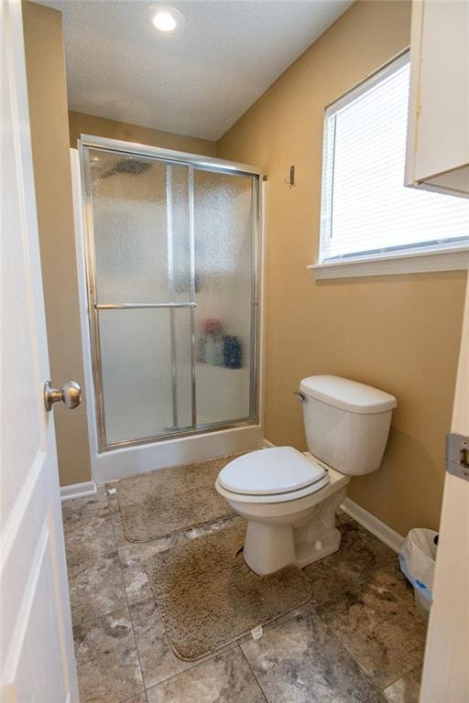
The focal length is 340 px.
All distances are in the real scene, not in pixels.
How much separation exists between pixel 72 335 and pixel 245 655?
5.29ft

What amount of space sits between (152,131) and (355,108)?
5.76ft

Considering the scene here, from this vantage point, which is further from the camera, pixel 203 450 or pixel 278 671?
pixel 203 450

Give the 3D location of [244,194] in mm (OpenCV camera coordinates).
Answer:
(66, -1084, 2350)

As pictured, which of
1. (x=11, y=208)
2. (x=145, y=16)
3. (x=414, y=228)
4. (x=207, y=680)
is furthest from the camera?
(x=145, y=16)

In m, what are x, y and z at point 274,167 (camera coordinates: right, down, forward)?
(0.26, -1.19, 2.20)

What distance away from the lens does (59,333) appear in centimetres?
184

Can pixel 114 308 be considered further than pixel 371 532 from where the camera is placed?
Yes

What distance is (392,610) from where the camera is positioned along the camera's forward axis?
1.26 metres

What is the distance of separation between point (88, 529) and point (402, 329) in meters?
1.74

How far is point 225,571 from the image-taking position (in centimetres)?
142

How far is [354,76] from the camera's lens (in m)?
1.54

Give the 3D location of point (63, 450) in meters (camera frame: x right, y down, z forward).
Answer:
(-0.97, 0.56, 1.92)

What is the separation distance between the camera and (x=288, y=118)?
200 cm

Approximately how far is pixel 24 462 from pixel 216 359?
1926 mm

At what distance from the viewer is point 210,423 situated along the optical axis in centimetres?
247

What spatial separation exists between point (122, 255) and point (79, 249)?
0.27 meters

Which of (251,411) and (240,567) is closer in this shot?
(240,567)

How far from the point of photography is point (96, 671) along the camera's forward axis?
1047 millimetres

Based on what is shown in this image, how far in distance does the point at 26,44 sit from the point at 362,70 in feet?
5.11

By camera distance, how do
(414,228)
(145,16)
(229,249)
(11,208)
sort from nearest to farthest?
(11,208), (414,228), (145,16), (229,249)

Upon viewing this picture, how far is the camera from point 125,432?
7.24 feet

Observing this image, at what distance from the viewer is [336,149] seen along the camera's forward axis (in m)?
1.72
